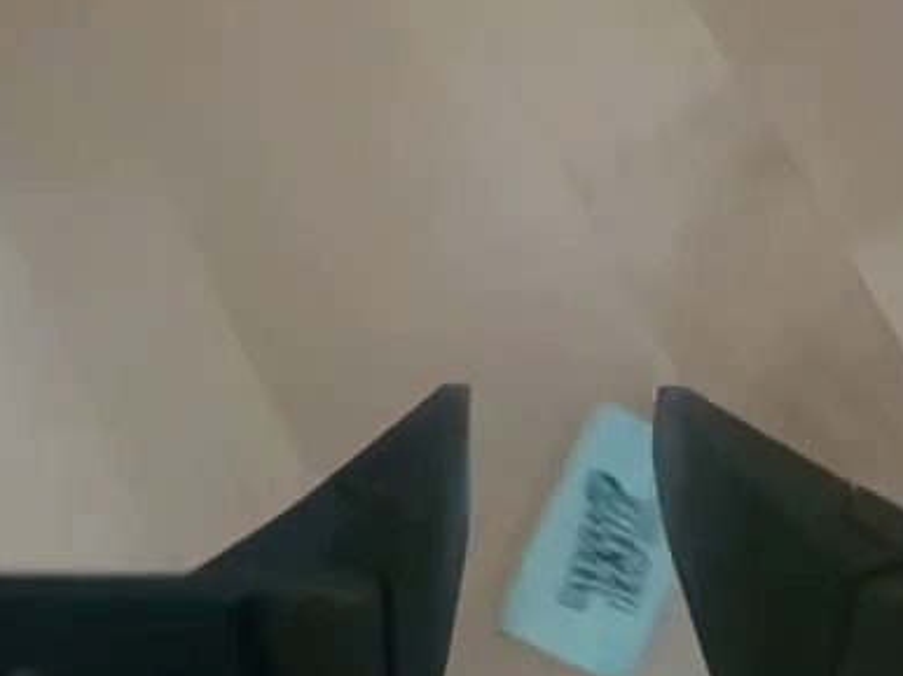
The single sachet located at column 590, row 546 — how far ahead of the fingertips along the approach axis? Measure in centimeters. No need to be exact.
5 centimeters
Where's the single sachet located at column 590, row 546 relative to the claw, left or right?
right
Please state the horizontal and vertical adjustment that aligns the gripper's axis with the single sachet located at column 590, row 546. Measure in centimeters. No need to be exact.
right 2 centimeters / down 6 centimeters
